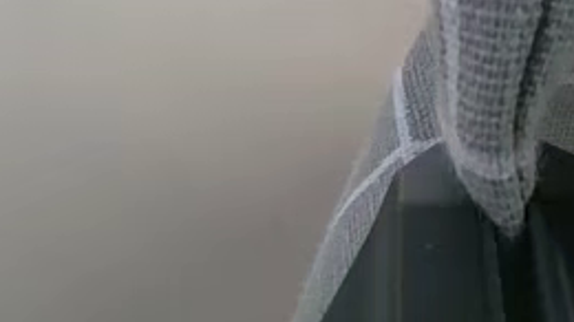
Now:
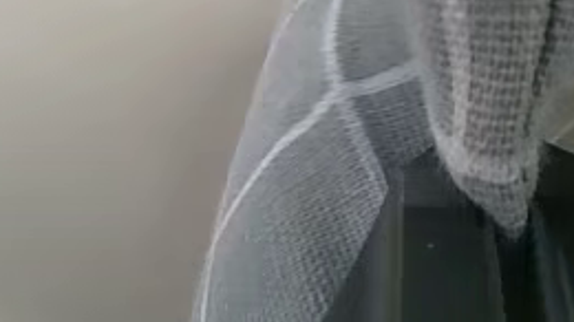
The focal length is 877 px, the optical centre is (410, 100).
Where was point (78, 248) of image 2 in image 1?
out of view
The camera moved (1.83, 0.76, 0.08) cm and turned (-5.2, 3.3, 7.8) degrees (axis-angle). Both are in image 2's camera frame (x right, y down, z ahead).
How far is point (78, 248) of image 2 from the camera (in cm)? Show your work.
Match in image 1: out of view, so can't triangulate
Depth ≈ 15.9 cm
